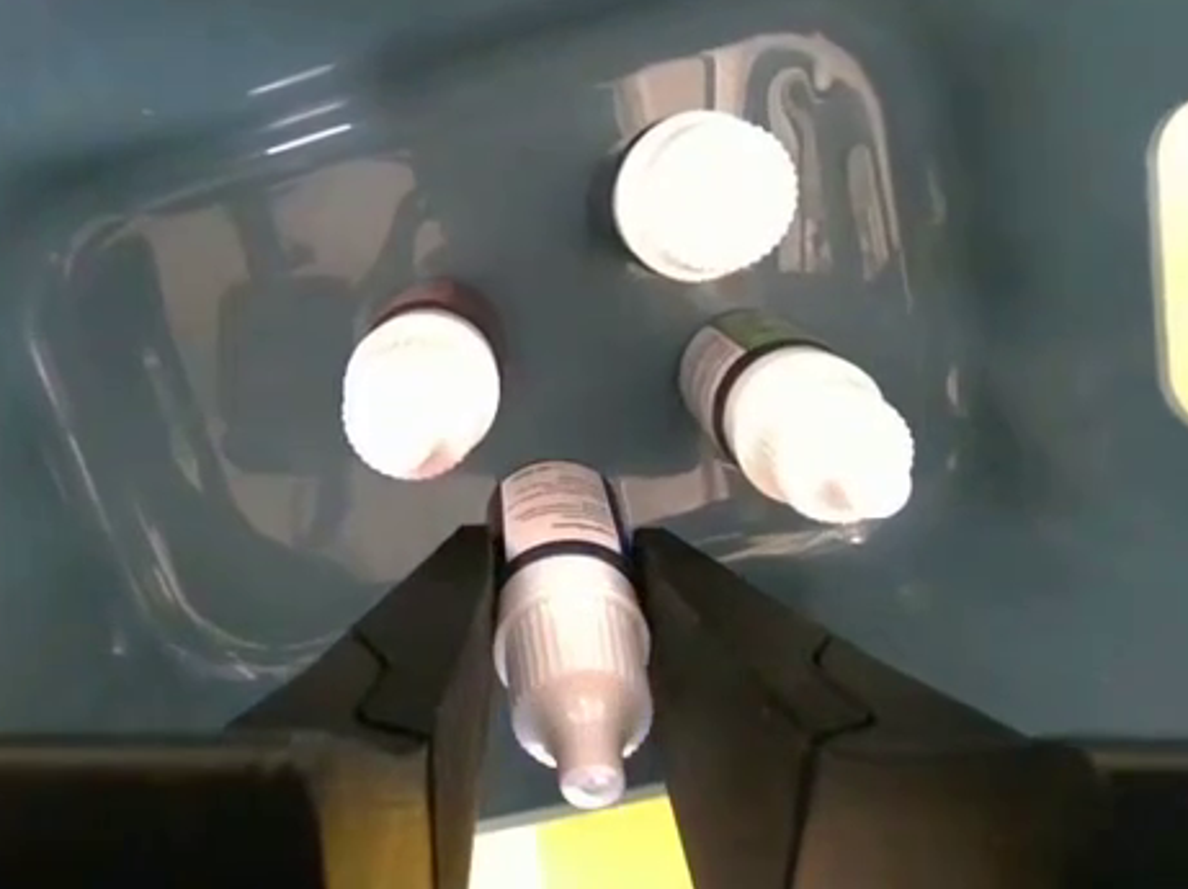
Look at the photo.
Q: Asked to hand over the left-hand one of the two as seen in the picture, which would you give, the small white-capped bottle seen at (x=789, y=405) or the small white bottle seen at (x=423, y=367)?
A: the small white bottle
Q: To crop this photo so the small white bottle seen at (x=423, y=367) stays in but the small white-capped bottle seen at (x=789, y=405) is cut off, which side should I trim from, right or left?
A: right
